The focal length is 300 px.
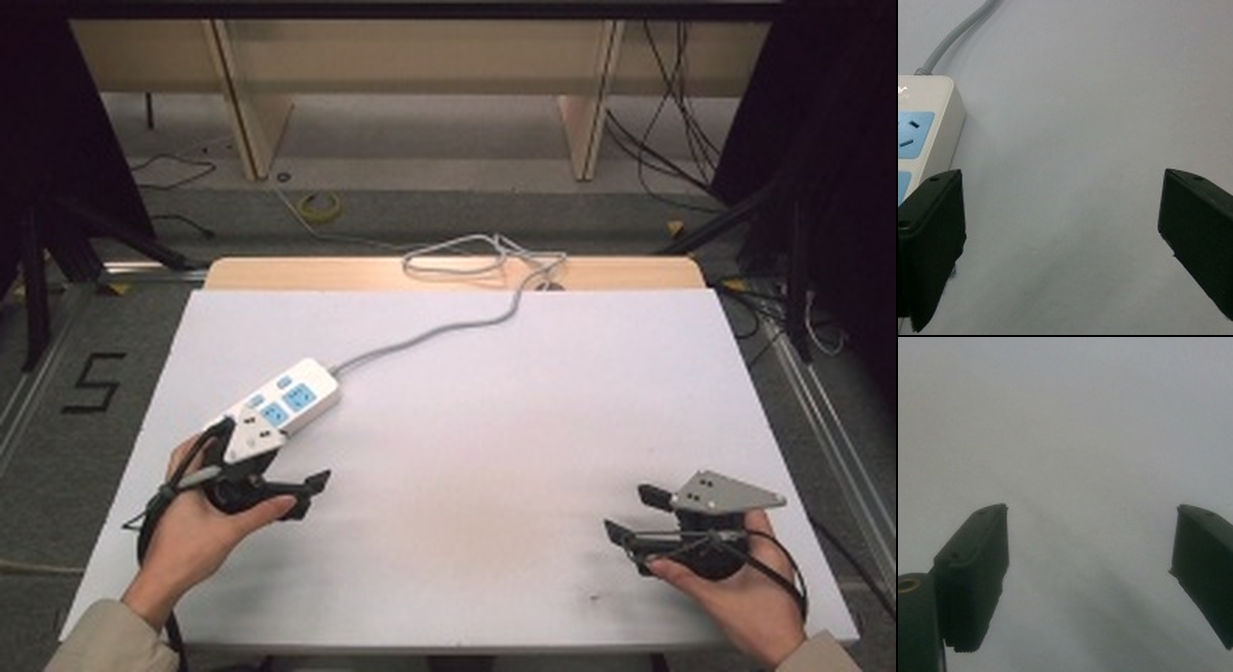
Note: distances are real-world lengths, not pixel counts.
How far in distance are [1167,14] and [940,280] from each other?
28.3 centimetres

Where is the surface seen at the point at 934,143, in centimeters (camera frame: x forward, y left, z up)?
(16.6, 7.4, 1.4)

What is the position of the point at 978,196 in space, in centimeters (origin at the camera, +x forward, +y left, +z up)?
(18.0, 5.3, -1.7)

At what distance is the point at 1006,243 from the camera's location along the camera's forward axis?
16.5 centimetres

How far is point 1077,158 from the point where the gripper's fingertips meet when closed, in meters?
0.081

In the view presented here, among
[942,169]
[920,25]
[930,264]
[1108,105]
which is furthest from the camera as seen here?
[920,25]

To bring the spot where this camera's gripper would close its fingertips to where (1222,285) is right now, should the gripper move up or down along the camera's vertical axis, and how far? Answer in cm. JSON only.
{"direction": "down", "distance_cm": 2.1}

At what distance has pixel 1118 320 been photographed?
5.72 inches

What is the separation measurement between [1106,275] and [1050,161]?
2.99 inches

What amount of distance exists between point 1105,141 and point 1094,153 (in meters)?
0.012

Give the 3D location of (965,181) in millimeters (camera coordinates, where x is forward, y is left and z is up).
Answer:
(186, 63, -8)

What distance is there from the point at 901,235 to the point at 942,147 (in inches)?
4.81

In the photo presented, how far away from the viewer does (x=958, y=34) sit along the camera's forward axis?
0.257 meters

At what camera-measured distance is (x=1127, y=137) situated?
202 millimetres

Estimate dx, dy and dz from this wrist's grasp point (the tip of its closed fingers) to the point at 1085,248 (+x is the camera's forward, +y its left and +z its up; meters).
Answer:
(0.050, -0.011, -0.035)

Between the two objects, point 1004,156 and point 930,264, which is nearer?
point 930,264

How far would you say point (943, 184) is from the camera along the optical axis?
0.084m

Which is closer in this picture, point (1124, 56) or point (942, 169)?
point (942, 169)

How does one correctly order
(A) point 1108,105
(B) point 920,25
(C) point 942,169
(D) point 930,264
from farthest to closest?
(B) point 920,25
(A) point 1108,105
(C) point 942,169
(D) point 930,264

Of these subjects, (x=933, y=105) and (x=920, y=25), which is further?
(x=920, y=25)

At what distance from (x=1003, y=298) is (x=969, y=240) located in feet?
0.120

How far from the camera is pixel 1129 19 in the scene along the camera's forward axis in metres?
0.270

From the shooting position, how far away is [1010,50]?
0.252m

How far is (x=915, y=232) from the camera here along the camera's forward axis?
0.064 m

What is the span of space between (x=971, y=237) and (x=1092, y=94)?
13.1 centimetres

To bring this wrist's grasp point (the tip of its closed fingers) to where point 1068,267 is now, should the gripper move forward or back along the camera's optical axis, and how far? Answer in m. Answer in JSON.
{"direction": "forward", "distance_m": 0.044}

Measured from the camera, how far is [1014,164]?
19.2cm
